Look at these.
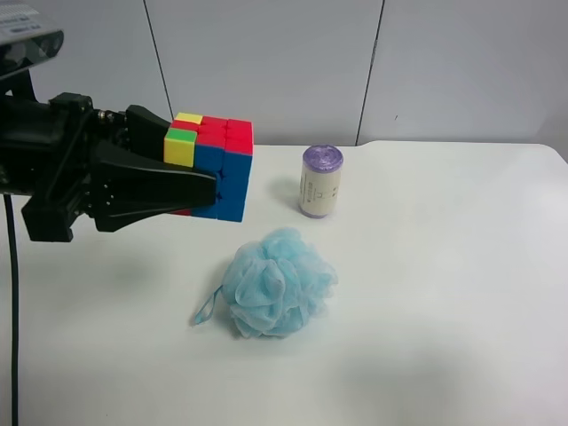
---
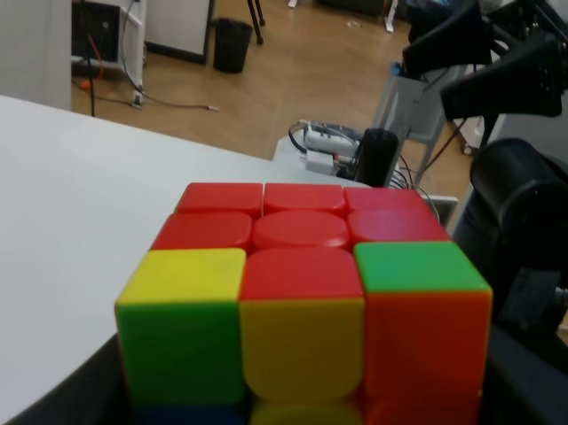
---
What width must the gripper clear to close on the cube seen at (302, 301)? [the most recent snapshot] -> around 1.8 cm
